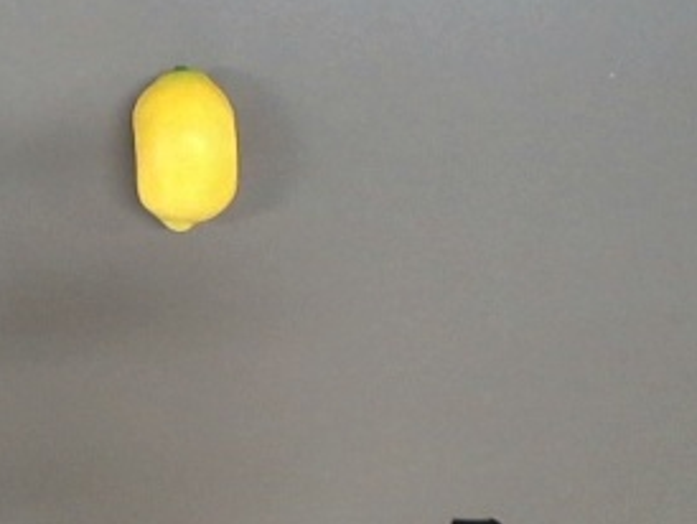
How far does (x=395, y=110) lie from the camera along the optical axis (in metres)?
0.585

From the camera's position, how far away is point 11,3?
1.777 ft

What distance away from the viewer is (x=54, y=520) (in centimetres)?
63.2

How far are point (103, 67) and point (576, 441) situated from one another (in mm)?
377

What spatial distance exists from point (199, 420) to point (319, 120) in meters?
0.204

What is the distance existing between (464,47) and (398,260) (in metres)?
0.134

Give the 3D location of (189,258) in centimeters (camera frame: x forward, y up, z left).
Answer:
(59.5, 0.3, 9.8)

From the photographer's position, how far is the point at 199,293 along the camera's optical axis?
0.602 m

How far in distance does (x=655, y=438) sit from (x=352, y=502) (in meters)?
0.196

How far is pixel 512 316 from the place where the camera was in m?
0.628

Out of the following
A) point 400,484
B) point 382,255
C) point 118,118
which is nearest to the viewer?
point 118,118

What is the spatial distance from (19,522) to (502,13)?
1.438 ft

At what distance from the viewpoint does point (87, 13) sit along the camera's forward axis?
54.9cm

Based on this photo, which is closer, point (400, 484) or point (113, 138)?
point (113, 138)

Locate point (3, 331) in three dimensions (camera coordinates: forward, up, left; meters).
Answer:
(0.594, -0.044, 0.214)

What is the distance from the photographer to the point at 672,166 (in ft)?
2.011

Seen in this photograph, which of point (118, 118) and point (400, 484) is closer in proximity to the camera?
point (118, 118)

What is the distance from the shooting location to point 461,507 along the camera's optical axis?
660mm

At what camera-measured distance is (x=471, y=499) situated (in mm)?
659

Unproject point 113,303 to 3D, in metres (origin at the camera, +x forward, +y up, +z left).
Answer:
(0.598, -0.026, 0.145)

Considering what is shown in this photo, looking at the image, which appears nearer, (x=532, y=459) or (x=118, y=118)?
(x=118, y=118)

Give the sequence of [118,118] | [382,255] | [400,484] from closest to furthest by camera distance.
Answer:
[118,118] → [382,255] → [400,484]

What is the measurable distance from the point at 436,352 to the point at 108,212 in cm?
22.0
